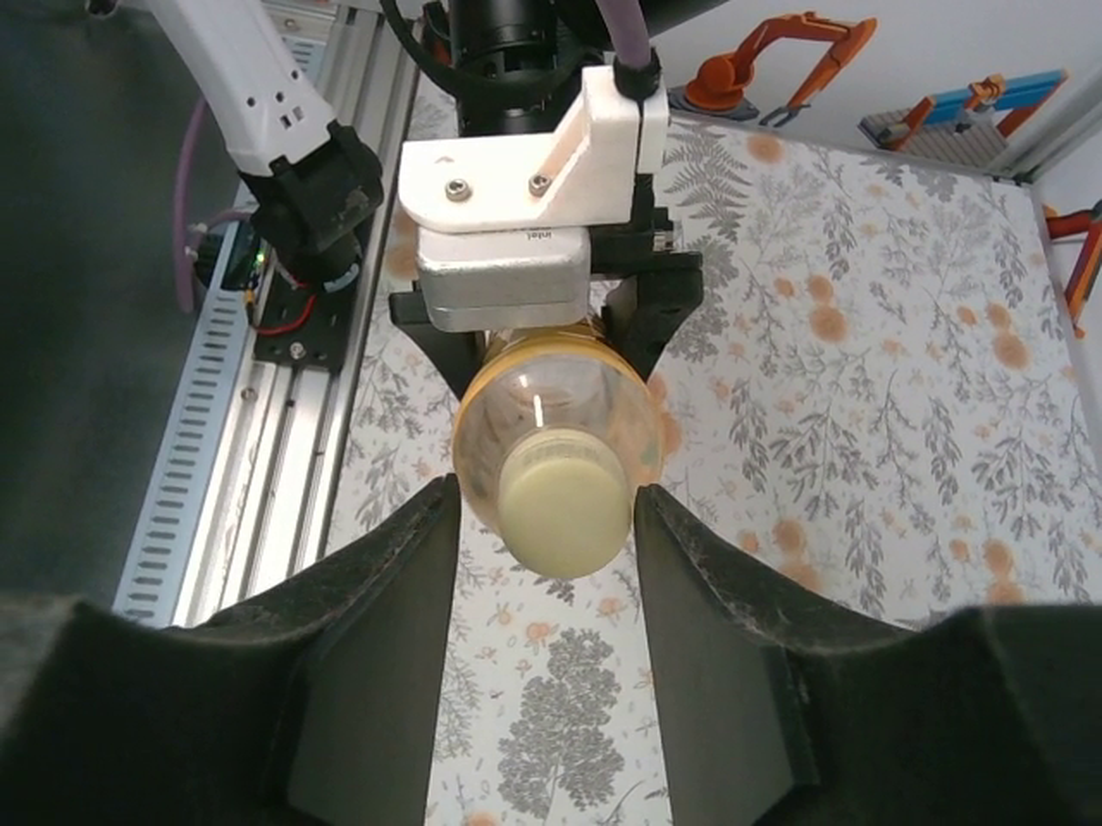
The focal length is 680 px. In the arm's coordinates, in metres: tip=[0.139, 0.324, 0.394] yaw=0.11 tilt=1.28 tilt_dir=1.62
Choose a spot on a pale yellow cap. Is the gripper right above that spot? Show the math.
Pale yellow cap: pixel (563, 498)
Where the gripper would land: (546, 497)
Error right in the picture ≈ 0.003 m
Error up in the picture ≈ -0.001 m
Picture right, in the arm's axes = (cos(yaw), sin(yaw)) = (cos(0.11), sin(0.11)) = (0.994, 0.110)
Picture up, in the arm's axes = (-sin(yaw), cos(yaw)) = (-0.110, 0.994)
Move = error right · picture right + error up · picture up = 0.003 · (0.994, 0.110) + (-0.001) · (-0.110, 0.994) = (0.003, -0.001) m
Target = tip + move = (0.139, 0.324) + (0.003, -0.001) = (0.142, 0.323) m
Distance to move = √(0.003² + (-0.001)²) = 0.003 m
Lined up (within 0.02 m)? 0.003 < 0.02, so yes
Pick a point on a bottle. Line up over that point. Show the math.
Bottle: pixel (557, 439)
Where the gripper would land: (546, 497)
Error right in the picture ≈ 0.002 m
Error up in the picture ≈ 0.012 m
Picture right, in the arm's axes = (cos(yaw), sin(yaw)) = (cos(0.11), sin(0.11)) = (0.994, 0.110)
Picture up, in the arm's axes = (-sin(yaw), cos(yaw)) = (-0.110, 0.994)
Move = error right · picture right + error up · picture up = 0.002 · (0.994, 0.110) + 0.012 · (-0.110, 0.994) = (0.001, 0.012) m
Target = tip + move = (0.139, 0.324) + (0.001, 0.012) = (0.140, 0.336) m
Distance to move = √(0.001² + 0.012²) = 0.012 m
Lined up before the move (within 0.02 m)? 0.012 < 0.02, so yes
